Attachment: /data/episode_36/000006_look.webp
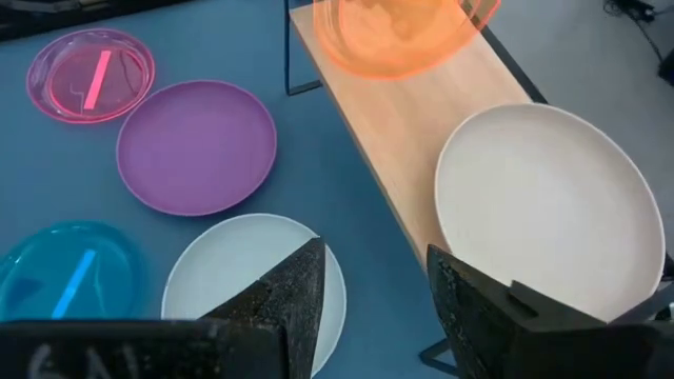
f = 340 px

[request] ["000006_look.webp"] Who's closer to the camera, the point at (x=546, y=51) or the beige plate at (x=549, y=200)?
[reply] The beige plate at (x=549, y=200) is nearer.
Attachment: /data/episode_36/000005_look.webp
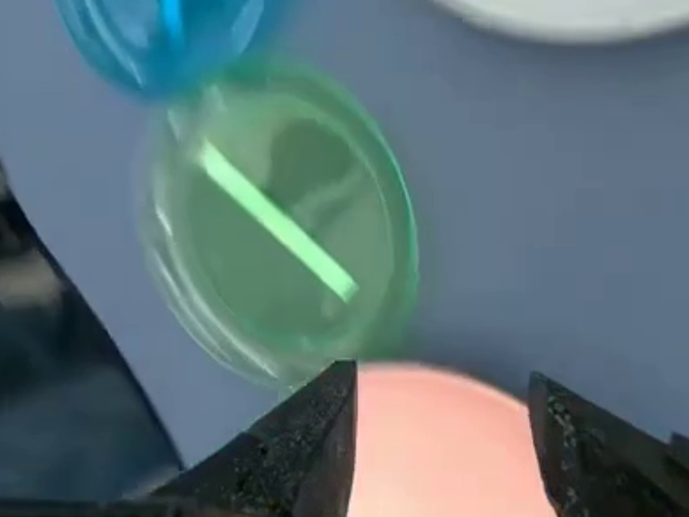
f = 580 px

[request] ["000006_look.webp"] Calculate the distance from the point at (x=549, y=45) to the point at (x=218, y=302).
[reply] Somewhere around 185 centimeters.
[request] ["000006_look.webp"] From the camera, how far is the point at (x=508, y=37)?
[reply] Roughly 158 centimeters.
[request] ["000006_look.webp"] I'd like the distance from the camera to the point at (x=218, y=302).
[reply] Looks like 38 centimeters.
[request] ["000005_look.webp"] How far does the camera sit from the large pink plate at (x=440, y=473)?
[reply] Depth: 28 centimeters.
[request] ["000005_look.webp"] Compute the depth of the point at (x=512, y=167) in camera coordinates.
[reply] It's 23 centimeters away.
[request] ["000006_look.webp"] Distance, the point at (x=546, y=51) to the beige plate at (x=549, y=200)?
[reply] 163 centimeters
